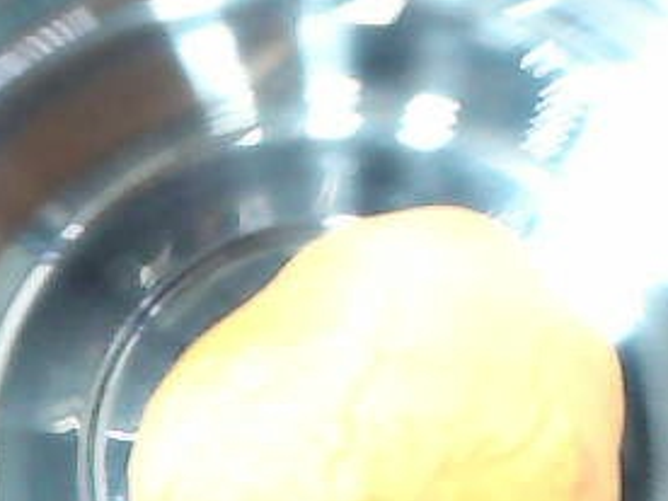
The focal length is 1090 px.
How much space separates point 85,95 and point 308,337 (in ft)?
0.63

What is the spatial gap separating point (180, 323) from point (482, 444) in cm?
23.3

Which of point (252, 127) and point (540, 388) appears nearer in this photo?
point (540, 388)

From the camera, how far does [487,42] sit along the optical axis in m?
0.26

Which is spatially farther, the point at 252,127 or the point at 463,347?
the point at 252,127

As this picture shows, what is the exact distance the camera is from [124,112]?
28.9cm

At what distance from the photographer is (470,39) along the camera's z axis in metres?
0.26

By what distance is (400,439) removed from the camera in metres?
0.10

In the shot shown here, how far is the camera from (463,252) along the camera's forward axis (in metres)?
0.11

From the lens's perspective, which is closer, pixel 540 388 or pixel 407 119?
pixel 540 388

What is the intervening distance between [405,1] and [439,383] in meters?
0.17

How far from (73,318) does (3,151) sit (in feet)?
0.20

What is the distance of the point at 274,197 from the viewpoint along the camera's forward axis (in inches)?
12.48

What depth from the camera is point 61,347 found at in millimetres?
316

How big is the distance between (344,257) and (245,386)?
0.02 metres

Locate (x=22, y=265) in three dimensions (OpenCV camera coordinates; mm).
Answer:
(-87, 4, 310)

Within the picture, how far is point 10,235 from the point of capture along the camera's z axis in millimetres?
301

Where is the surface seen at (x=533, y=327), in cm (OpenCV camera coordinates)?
(2.0, 0.8, 10.7)

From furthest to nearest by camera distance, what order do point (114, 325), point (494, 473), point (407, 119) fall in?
point (114, 325) > point (407, 119) > point (494, 473)

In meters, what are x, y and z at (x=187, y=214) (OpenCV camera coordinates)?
(-0.042, -0.011, 0.319)

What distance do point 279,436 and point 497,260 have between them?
30 millimetres

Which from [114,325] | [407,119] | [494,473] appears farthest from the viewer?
[114,325]

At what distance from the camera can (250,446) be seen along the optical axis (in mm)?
97
